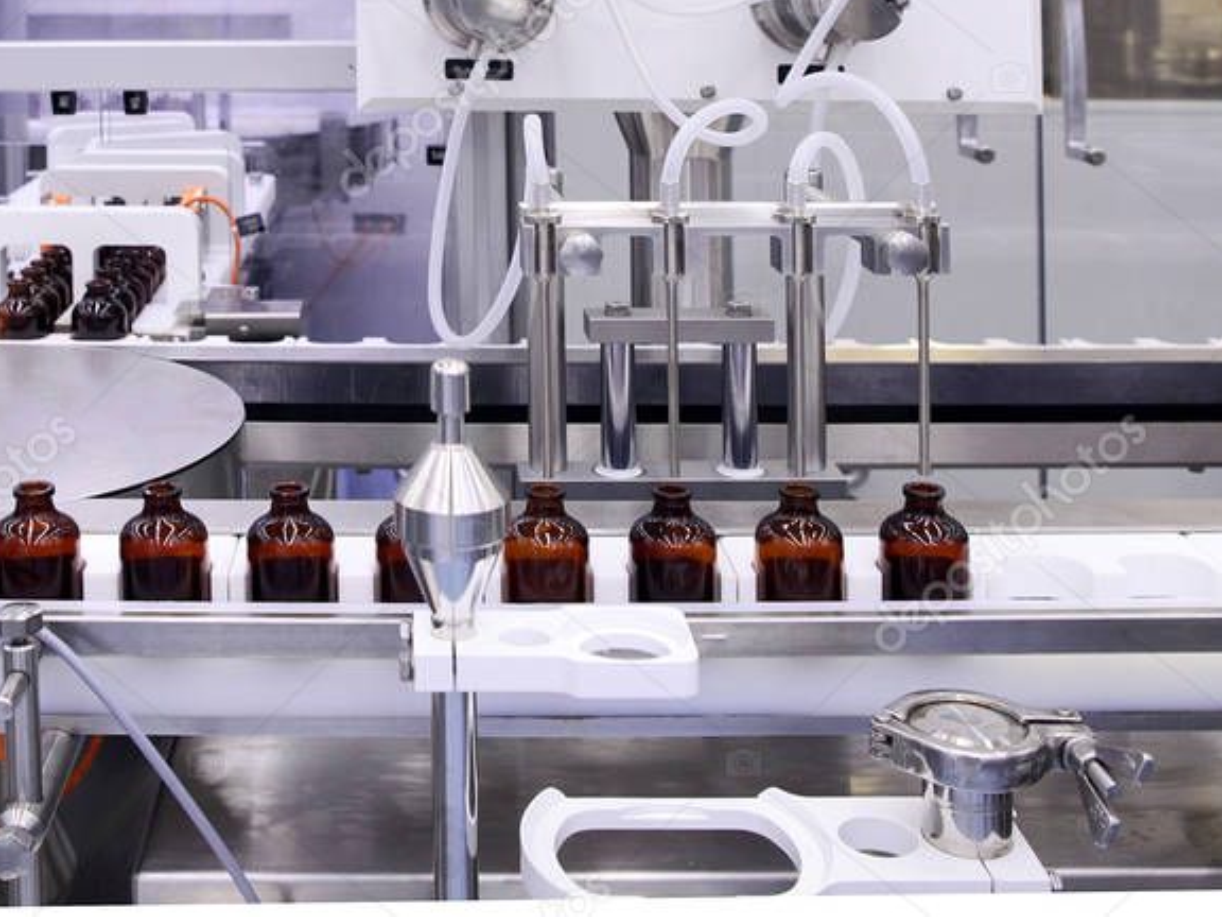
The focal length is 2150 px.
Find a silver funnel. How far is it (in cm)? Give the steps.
Location: (450, 510)
Edge pixels: (446, 359), (452, 633)
Size in pixels = sqrt((452 - 446)**2 + (633 - 359)**2) = 274 px
True size ~ 9.8 cm
Depth = focal length * true size / size in pixels = 2150 * 9.8 / 274 = 76.9 cm
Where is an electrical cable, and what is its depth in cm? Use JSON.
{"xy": [115, 714], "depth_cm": 85.2}
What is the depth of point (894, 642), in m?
0.89
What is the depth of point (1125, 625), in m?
0.88
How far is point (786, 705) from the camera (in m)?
0.92
